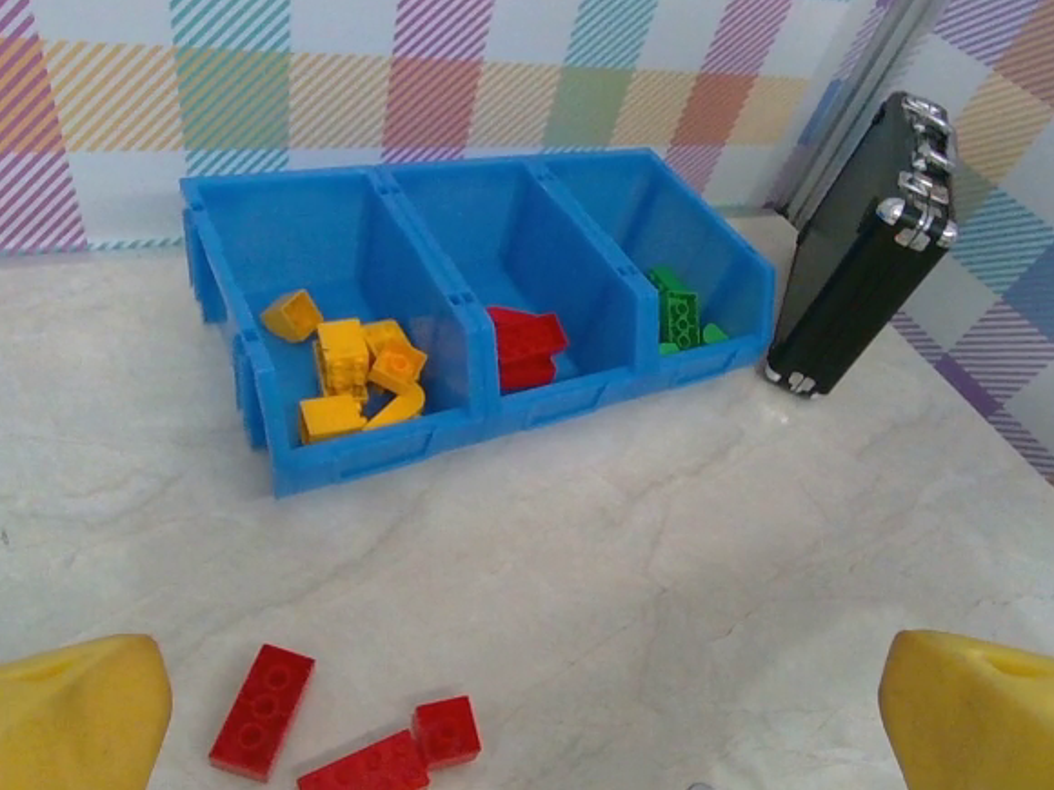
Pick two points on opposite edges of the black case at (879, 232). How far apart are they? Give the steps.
True size: about 29.8 cm
Edge pixels: (780, 386), (950, 123)
Size in the image = sqrt((950 - 780)^2 + (386 - 123)^2) = 313 px
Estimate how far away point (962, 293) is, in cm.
83.6
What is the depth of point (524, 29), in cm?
65.2
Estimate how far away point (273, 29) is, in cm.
56.3
